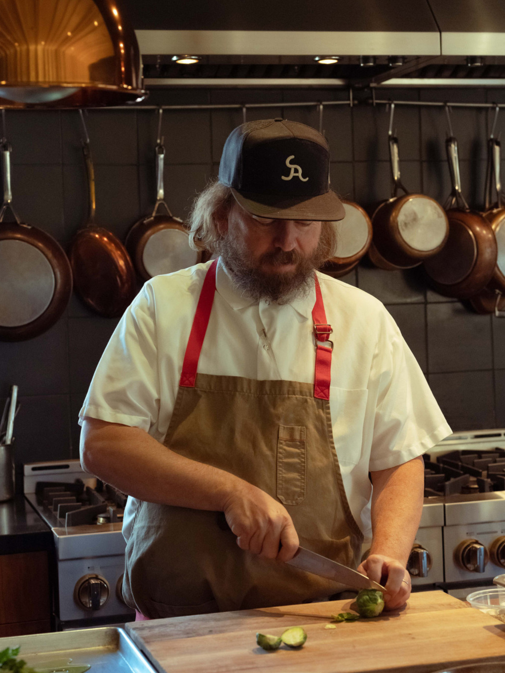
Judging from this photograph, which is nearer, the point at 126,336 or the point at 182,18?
the point at 126,336

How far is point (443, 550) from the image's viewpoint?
2598mm

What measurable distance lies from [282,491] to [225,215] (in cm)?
52

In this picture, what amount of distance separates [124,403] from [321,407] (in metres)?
0.34

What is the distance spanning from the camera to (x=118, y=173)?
3.01 meters

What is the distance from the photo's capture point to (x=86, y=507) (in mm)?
2475

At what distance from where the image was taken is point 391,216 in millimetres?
3032

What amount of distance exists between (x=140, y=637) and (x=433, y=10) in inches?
68.1

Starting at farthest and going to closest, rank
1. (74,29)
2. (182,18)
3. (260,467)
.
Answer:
(182,18), (260,467), (74,29)

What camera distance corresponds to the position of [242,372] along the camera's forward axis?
1764mm

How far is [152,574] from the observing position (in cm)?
166

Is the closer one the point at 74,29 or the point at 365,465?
the point at 74,29

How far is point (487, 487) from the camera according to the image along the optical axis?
8.86 feet

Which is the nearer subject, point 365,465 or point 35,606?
point 365,465

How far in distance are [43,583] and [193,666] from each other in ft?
4.08

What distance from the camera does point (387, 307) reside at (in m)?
3.17

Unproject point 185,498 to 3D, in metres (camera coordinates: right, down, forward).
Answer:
(-0.11, 0.26, 1.58)

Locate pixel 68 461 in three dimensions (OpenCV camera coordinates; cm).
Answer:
(-53, 36, 291)

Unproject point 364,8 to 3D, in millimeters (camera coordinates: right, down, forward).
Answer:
(273, -799, 2429)

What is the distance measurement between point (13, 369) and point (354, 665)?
6.17 feet

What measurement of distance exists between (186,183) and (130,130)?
23cm

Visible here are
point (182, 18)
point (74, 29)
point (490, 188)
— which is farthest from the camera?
point (490, 188)

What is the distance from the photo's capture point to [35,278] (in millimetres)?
2805
